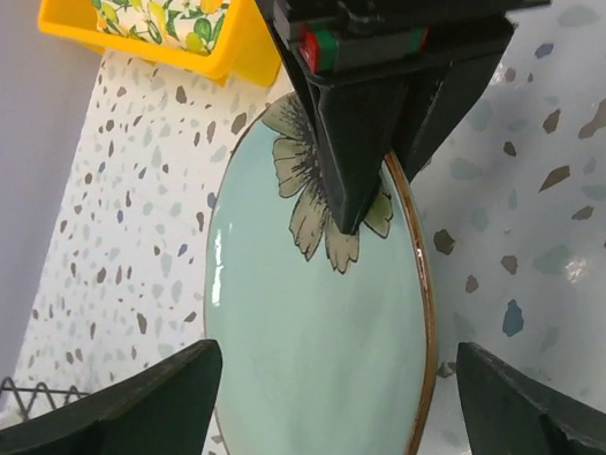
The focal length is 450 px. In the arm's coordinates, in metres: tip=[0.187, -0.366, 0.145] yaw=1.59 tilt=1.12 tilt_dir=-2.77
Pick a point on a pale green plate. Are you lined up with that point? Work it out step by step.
Pale green plate: pixel (320, 315)
Where the gripper would land if lowered straight down: (476, 354)
Gap right in the picture ≈ -0.037 m
Gap up in the picture ≈ 0.017 m
Picture right, in the arm's axes = (cos(yaw), sin(yaw)) = (cos(1.59), sin(1.59)) = (-0.019, 1.000)
Picture up, in the arm's axes = (-sin(yaw), cos(yaw)) = (-1.000, -0.019)
Move = gap right * picture right + gap up * picture up = -0.037 * (-0.019, 1.000) + 0.017 * (-1.000, -0.019) = (-0.016, -0.037) m
New position = tip + move = (0.187, -0.366) + (-0.016, -0.037) = (0.171, -0.403) m
Length of the move = sqrt((-0.016)^2 + (-0.037)^2) = 0.040 m
Lined up (within 0.02 m)? 0.040 >= 0.02, so no
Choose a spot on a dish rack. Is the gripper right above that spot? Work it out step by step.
Dish rack: pixel (245, 53)
Where the gripper would land if lowered straight down: (476, 354)
Gap right in the picture ≈ -0.147 m
Gap up in the picture ≈ 0.218 m
Picture right, in the arm's axes = (cos(yaw), sin(yaw)) = (cos(1.59), sin(1.59)) = (-0.019, 1.000)
Picture up, in the arm's axes = (-sin(yaw), cos(yaw)) = (-1.000, -0.019)
Move = gap right * picture right + gap up * picture up = -0.147 * (-0.019, 1.000) + 0.218 * (-1.000, -0.019) = (-0.215, -0.151) m
New position = tip + move = (0.187, -0.366) + (-0.215, -0.151) = (-0.028, -0.517) m
Length of the move = sqrt((-0.215)^2 + (-0.151)^2) = 0.263 m
Lined up (within 0.02 m)? 0.263 >= 0.02, so no
